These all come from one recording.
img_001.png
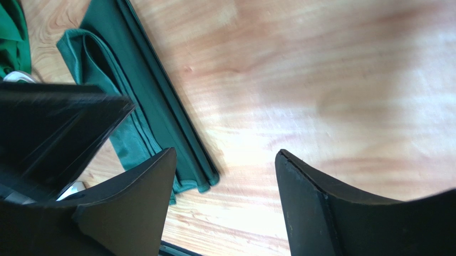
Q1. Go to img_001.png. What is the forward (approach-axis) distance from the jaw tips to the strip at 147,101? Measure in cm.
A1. 11.8 centimeters.

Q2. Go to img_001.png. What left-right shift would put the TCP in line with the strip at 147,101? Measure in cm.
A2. Left by 9.3 centimeters.

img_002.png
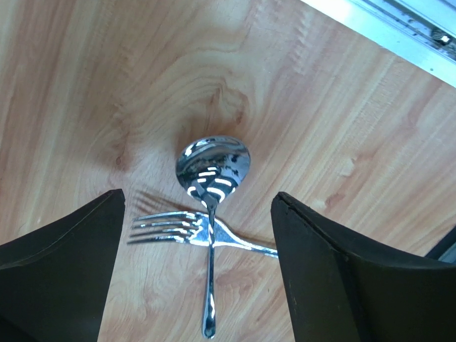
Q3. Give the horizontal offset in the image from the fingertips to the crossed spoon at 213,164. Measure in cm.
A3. Right by 0.8 centimeters.

